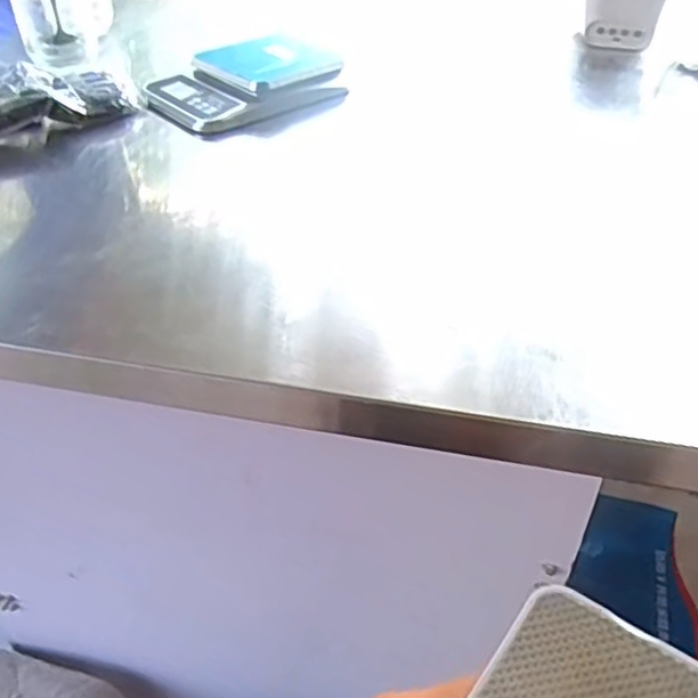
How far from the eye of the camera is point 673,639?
105.3cm

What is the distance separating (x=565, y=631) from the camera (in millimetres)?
236

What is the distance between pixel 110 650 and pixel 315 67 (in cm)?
63.7

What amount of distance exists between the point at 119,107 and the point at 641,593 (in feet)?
3.265

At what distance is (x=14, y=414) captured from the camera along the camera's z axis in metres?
0.586

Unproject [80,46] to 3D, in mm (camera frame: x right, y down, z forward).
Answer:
(-306, -345, 813)

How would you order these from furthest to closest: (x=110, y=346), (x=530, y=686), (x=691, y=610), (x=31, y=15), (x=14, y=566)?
(x=691, y=610), (x=31, y=15), (x=14, y=566), (x=110, y=346), (x=530, y=686)

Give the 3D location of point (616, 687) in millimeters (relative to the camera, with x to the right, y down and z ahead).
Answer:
(84, 106, 223)

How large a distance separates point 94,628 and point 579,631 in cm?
62.8

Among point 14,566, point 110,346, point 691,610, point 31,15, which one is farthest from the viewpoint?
point 691,610

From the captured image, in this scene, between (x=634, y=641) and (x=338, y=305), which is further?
(x=338, y=305)

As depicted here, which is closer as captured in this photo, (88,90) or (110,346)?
(110,346)

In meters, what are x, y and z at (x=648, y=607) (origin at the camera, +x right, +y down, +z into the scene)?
(0.454, 0.392, 1.081)

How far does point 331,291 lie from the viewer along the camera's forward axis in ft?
2.340

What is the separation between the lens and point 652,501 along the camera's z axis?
117.8cm

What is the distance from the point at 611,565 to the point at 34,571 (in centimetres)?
85.7

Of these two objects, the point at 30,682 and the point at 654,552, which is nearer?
the point at 30,682

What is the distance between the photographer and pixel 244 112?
682 mm

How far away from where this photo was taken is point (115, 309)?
0.452 meters

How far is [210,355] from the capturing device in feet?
1.445

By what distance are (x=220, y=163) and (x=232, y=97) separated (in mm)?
69

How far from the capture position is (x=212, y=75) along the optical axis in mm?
743
